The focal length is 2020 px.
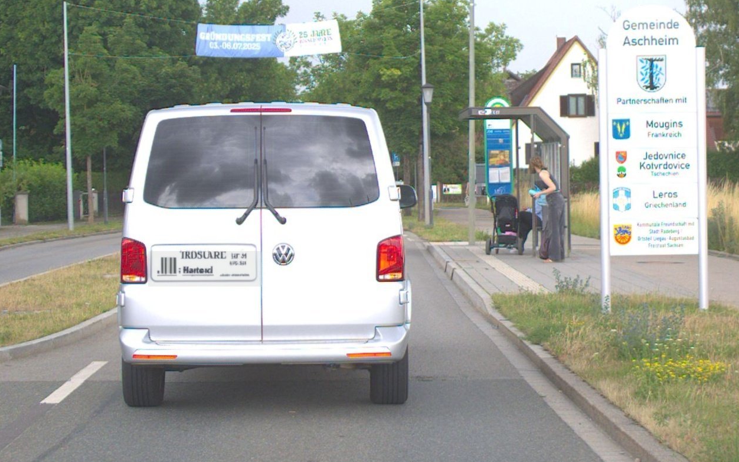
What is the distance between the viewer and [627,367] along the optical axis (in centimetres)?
1436

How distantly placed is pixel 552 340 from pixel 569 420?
4394mm

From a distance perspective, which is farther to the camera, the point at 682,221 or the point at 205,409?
the point at 682,221

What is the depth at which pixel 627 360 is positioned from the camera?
14.6 m

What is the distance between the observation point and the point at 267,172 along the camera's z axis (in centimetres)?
1219

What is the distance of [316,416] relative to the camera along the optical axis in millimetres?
12692

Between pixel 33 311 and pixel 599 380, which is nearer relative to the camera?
pixel 599 380

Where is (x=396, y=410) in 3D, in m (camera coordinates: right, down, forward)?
(0.17, 1.09, 12.45)

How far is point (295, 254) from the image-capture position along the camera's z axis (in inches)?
475

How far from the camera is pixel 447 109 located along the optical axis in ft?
214

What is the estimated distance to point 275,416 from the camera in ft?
41.7

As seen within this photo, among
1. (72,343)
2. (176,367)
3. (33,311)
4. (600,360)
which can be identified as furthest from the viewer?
(33,311)

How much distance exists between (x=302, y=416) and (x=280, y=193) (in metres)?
1.46

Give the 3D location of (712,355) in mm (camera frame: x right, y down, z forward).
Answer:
(2431, 871, 14361)

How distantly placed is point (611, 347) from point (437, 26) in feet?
167

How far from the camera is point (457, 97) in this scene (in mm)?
65305

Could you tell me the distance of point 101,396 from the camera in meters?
13.9

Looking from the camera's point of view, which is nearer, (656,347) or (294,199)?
(294,199)

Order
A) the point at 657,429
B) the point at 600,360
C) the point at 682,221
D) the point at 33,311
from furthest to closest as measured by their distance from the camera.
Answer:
the point at 33,311 → the point at 682,221 → the point at 600,360 → the point at 657,429

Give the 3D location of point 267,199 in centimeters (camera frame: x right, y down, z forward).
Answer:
(-61, -19, 1211)

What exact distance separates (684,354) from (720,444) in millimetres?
4495

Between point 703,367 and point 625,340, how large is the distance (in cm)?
224

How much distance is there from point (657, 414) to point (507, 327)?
818cm
